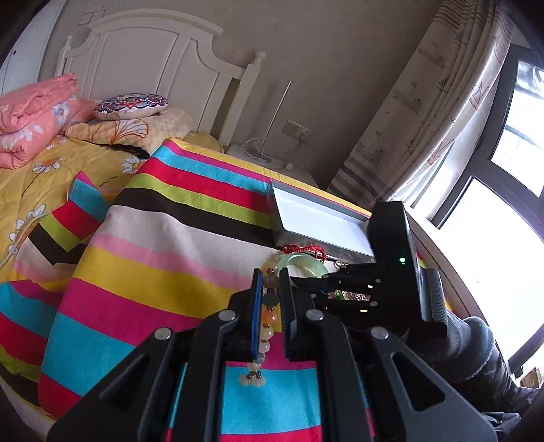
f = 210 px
Question: Point (392,294) vs point (212,216), which is nearer the lens?
Answer: Point (392,294)

Question: Okay, point (277,117) versus point (213,238): which one's closer to the camera?
Answer: Point (213,238)

Question: How far does the camera sit from point (108,249)?
Answer: About 18.3 centimeters

